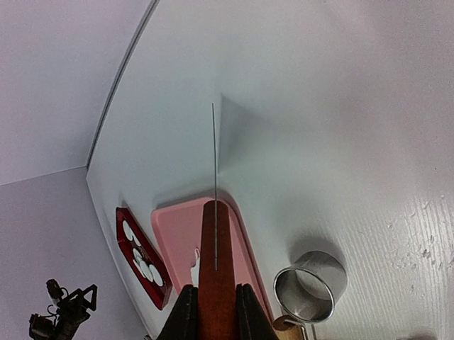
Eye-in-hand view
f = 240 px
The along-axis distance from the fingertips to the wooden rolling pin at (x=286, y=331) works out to 5.3 cm.
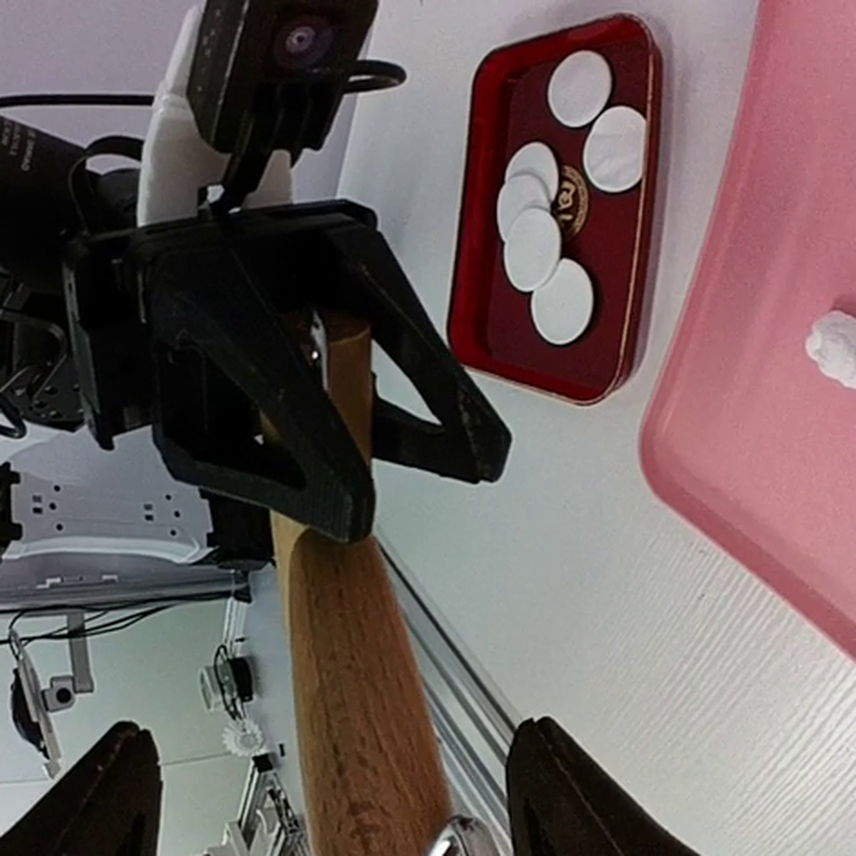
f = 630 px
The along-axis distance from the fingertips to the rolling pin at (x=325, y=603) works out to 3.7 cm.
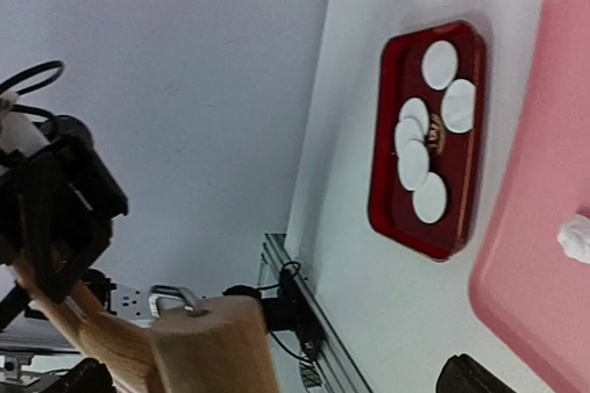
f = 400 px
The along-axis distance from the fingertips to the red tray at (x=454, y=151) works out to 29.4 cm.
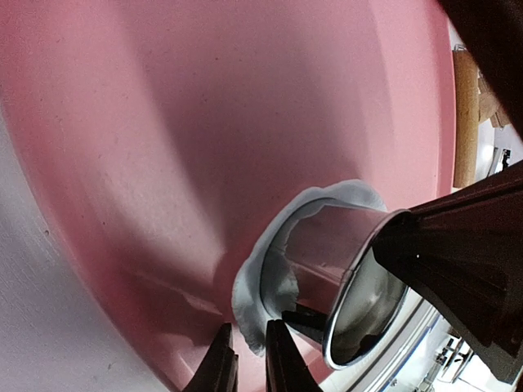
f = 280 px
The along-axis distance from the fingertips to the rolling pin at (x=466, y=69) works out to 10.3 cm.
